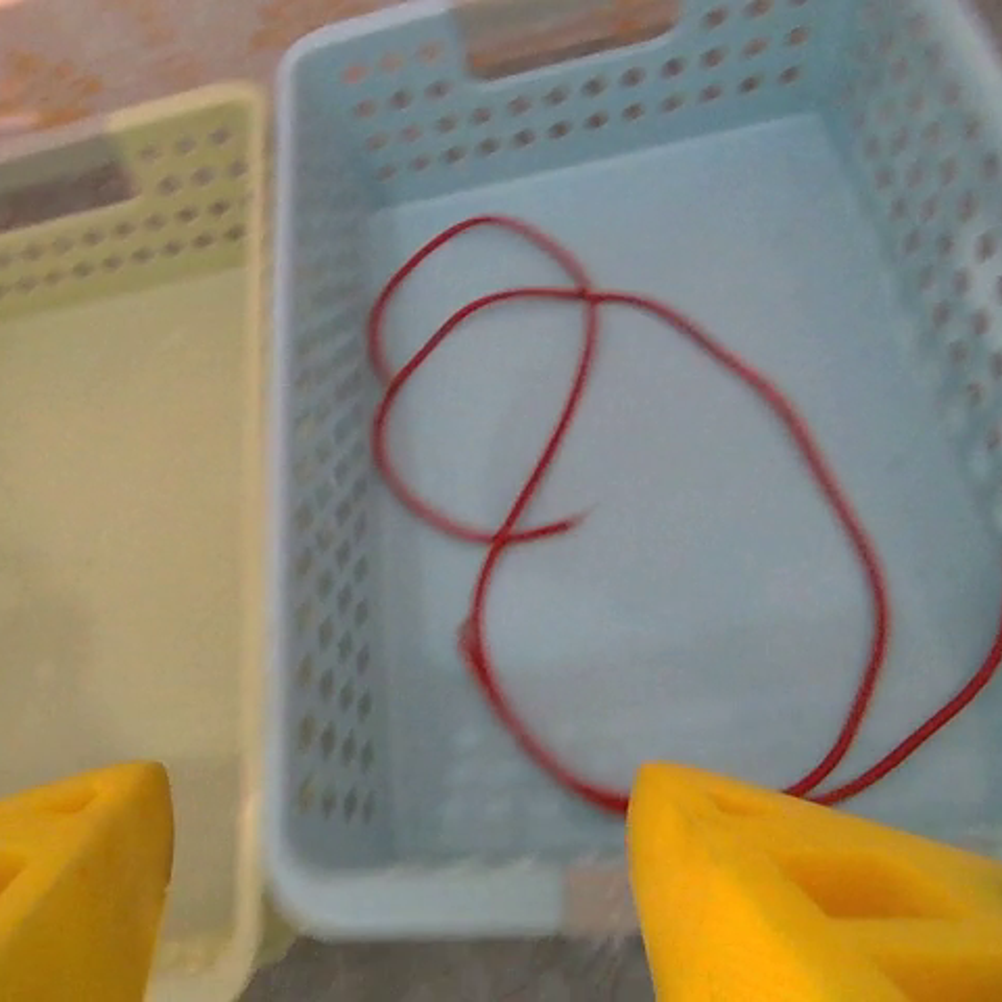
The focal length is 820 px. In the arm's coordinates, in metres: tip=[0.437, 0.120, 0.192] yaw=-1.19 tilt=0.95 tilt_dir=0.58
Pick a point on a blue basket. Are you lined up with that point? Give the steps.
Blue basket: at (823, 176)
Where the gripper would land if it went straight down: (520, 848)
Gap right in the image: about 0.124 m
Gap up in the image: about 0.239 m
Image right, in the arm's axes = (cos(yaw), sin(yaw)) = (cos(-1.19), sin(-1.19)) = (0.372, -0.928)
Image up, in the arm's axes = (-sin(yaw), cos(yaw)) = (0.928, 0.372)
Move = gap right * image right + gap up * image up = 0.124 * (0.372, -0.928) + 0.239 * (0.928, 0.372) = (0.268, -0.026) m
Goal = tip + move = (0.437, 0.120) + (0.268, -0.026) = (0.705, 0.094) m
Distance to move = sqrt(0.268^2 + (-0.026)^2) = 0.269 m
Lined up (within 0.02 m)? 0.269 >= 0.02, so no
